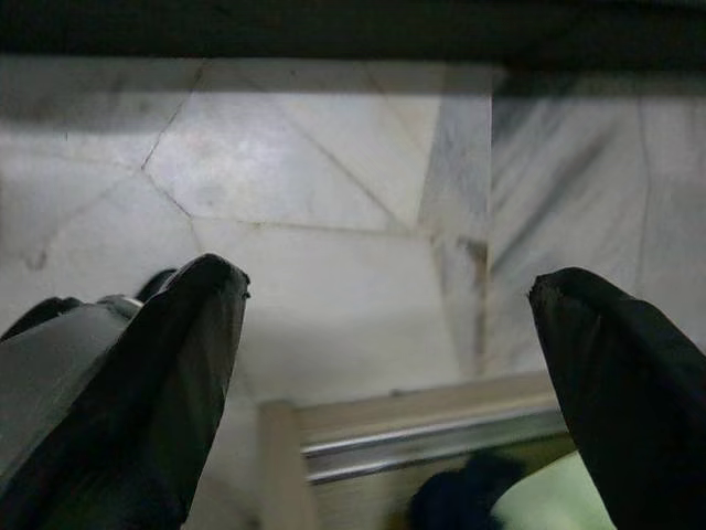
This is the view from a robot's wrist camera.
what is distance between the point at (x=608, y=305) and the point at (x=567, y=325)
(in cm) 1.1cm
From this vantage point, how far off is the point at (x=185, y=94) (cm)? 57.7cm
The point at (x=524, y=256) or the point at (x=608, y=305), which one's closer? The point at (x=608, y=305)
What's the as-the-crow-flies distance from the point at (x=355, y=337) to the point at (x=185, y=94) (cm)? 39.9cm
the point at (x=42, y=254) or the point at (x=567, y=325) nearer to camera The point at (x=567, y=325)
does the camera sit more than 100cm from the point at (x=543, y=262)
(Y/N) N
